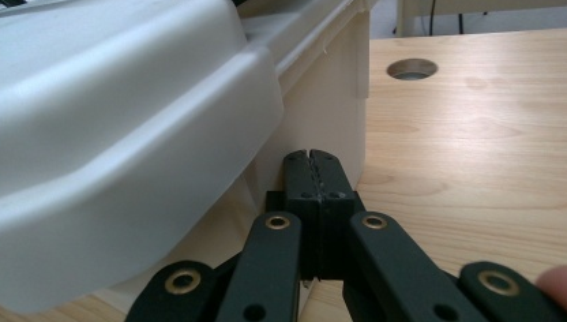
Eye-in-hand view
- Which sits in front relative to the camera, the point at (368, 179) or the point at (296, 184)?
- The point at (296, 184)
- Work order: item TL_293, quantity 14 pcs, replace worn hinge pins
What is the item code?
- TL_293
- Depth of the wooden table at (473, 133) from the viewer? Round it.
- 22 cm
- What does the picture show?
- A black gripper with its fingers together is next to a white plastic container on a light wood-grain table with a round hole in it.
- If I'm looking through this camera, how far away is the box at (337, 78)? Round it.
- 14 cm
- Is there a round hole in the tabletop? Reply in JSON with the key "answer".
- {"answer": "yes"}
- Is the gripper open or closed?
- Closed
